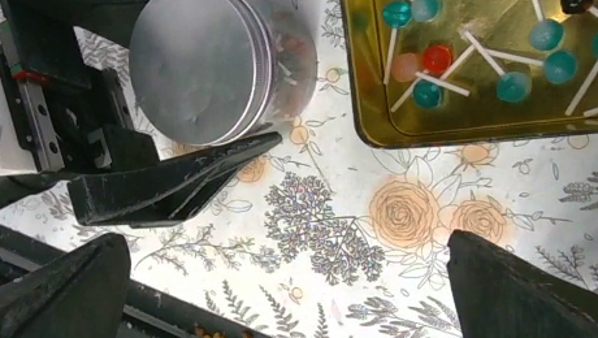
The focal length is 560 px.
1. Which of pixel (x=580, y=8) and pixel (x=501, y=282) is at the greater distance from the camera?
Pixel (x=580, y=8).
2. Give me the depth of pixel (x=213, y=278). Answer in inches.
15.4 in.
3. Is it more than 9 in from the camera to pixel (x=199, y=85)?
Yes.
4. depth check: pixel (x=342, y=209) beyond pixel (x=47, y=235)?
No.
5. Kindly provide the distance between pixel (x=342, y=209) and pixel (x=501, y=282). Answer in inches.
8.8 in.
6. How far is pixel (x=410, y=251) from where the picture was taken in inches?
12.7 in.
